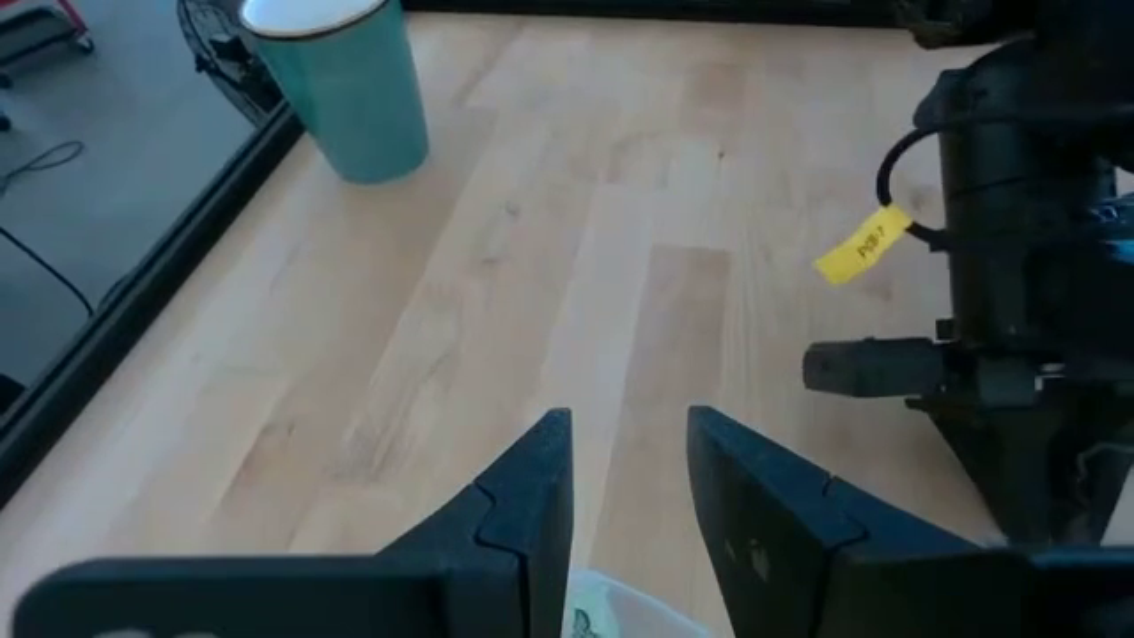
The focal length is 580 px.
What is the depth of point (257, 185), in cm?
41.7
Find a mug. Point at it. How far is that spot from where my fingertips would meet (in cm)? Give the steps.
Where the fingertips would meet: pixel (624, 425), depth ≈ 11.0 cm
Mug: pixel (332, 43), depth ≈ 32.3 cm
Forward = object depth - fingertip depth = 32.3 - 11.0 = 21.3 cm
Right of the fingertips ≈ -14.6 cm
Down from the fingertips ≈ -17.9 cm
Distance = sqrt(forward^2 + right^2 + down^2) = sqrt(21.3^2 + (-14.6)^2 + (-17.9)^2) = 31.4 cm
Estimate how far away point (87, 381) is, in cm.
31.9
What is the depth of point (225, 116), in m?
2.03
